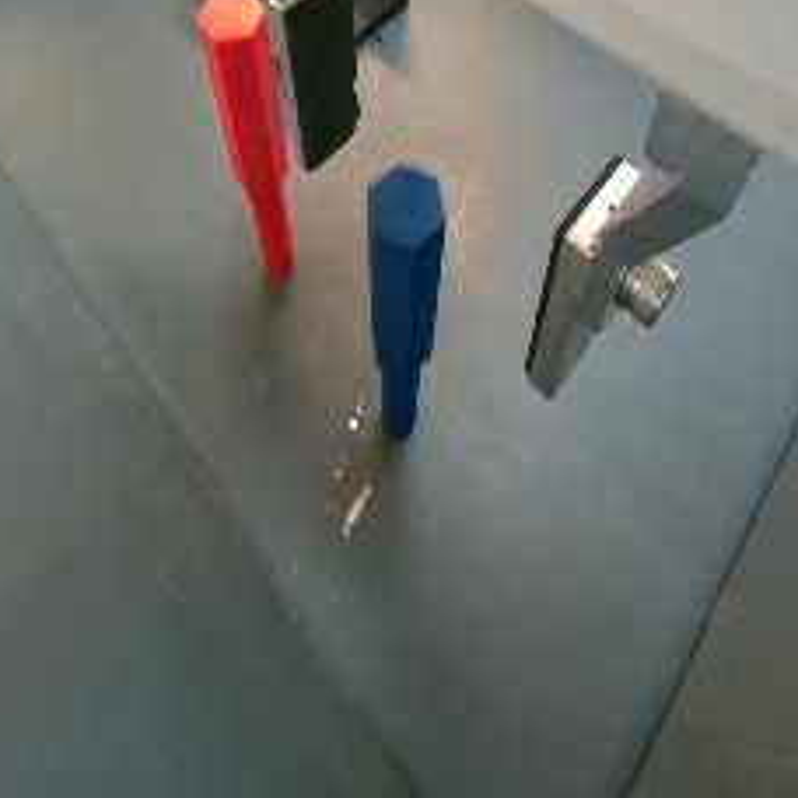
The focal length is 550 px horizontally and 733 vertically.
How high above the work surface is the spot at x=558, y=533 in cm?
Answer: 0.0 cm
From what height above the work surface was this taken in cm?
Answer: 21.1 cm
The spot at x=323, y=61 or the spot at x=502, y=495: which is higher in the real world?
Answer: the spot at x=323, y=61
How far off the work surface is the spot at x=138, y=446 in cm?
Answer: 2.2 cm
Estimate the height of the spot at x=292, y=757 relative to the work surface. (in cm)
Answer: 2.9 cm
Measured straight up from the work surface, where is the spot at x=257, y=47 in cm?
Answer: 9.5 cm
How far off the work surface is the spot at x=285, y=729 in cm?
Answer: 2.7 cm
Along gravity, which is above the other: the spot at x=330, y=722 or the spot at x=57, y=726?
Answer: the spot at x=57, y=726
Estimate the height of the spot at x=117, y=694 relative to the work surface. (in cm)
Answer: 5.1 cm
